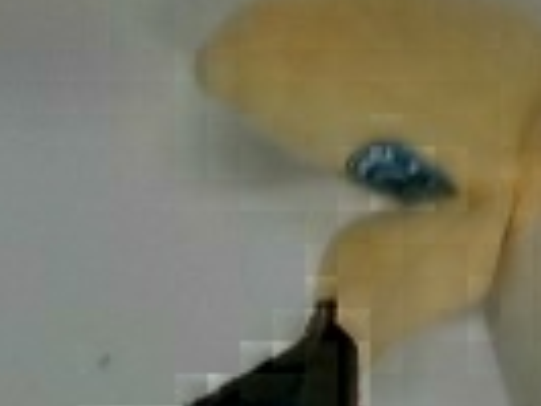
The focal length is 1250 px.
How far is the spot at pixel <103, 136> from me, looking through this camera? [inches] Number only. 9.8
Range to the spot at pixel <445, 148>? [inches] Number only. 9.2
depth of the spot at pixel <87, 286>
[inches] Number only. 9.8
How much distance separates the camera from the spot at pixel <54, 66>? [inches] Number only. 9.9
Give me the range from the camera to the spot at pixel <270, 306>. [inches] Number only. 9.7
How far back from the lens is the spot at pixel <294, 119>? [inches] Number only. 9.4
